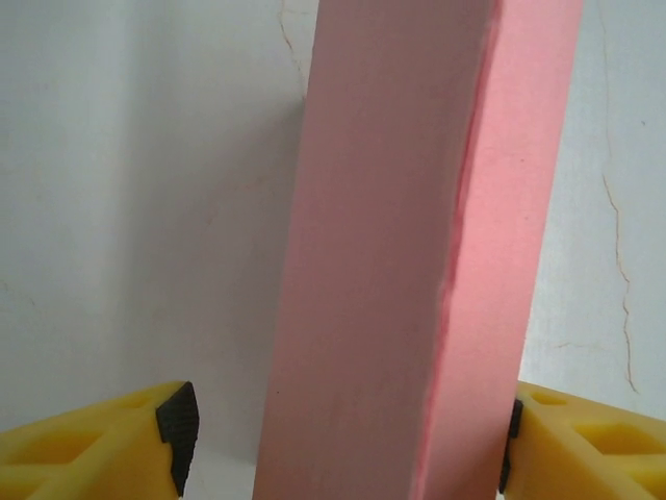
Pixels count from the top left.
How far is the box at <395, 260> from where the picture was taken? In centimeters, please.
Depth: 7.4 cm.
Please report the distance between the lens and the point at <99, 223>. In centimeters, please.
Around 16.5 cm.
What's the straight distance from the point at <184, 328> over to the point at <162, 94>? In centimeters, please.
Close to 9.6 cm.
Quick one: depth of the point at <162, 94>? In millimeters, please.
165 mm.
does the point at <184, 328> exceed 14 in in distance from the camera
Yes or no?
no
